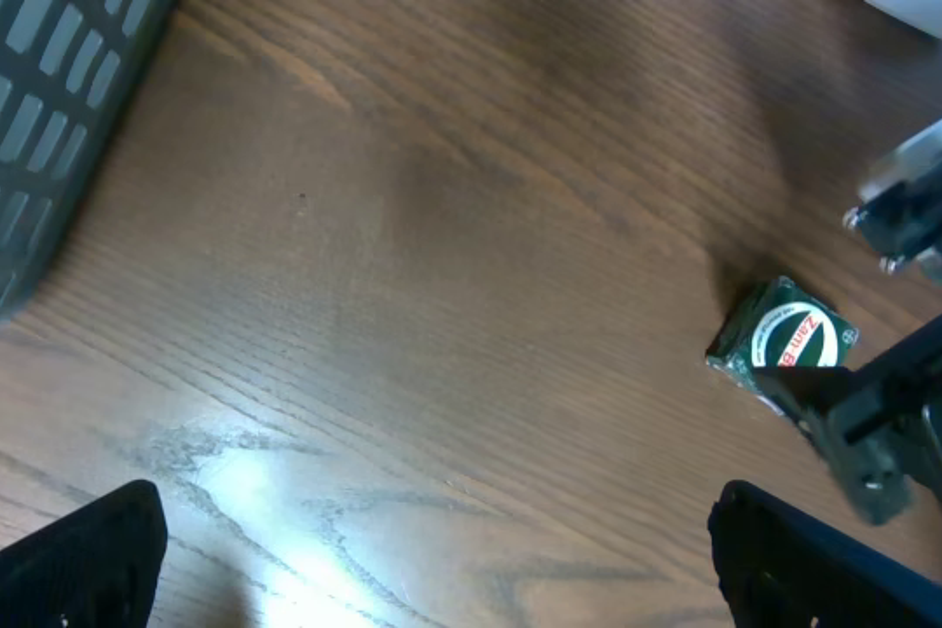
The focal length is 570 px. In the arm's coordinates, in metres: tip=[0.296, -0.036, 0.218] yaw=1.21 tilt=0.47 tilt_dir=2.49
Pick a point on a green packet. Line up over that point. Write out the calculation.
Green packet: at (784, 330)
Going straight down, the gripper lands at: (371, 370)
Error right in the picture: about 0.235 m
Error up in the picture: about 0.026 m
Picture right, in the arm's axes = (cos(yaw), sin(yaw)) = (cos(1.21), sin(1.21)) = (0.353, 0.936)
Picture up, in the arm's axes = (-sin(yaw), cos(yaw)) = (-0.936, 0.353)
Move = error right * picture right + error up * picture up = 0.235 * (0.353, 0.936) + 0.026 * (-0.936, 0.353) = (0.059, 0.229) m
Goal = tip + move = (0.296, -0.036) + (0.059, 0.229) = (0.355, 0.193) m
Distance to move = sqrt(0.059^2 + 0.229^2) = 0.236 m
Lined up before moving (within 0.02 m)? 0.236 >= 0.02, so no
